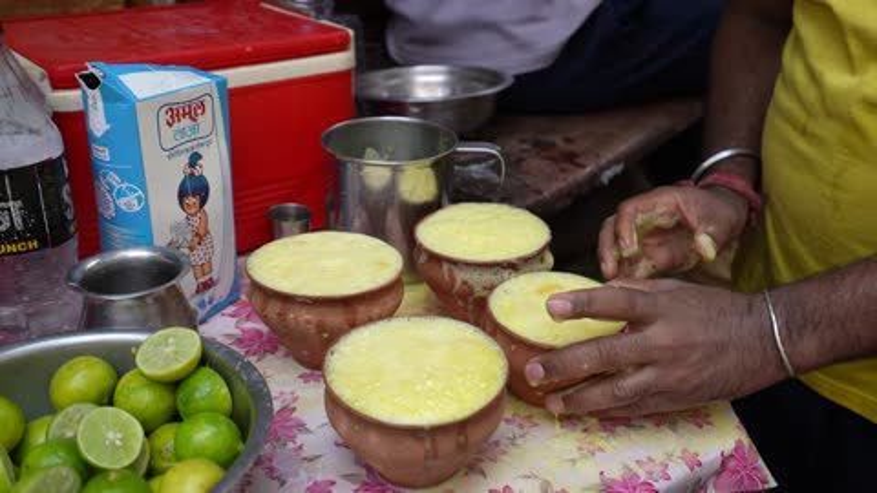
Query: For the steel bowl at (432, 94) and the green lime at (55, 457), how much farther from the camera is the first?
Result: About 0.703 meters
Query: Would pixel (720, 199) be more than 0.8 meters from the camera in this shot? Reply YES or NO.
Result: YES
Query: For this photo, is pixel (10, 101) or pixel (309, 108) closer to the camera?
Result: Pixel (10, 101)
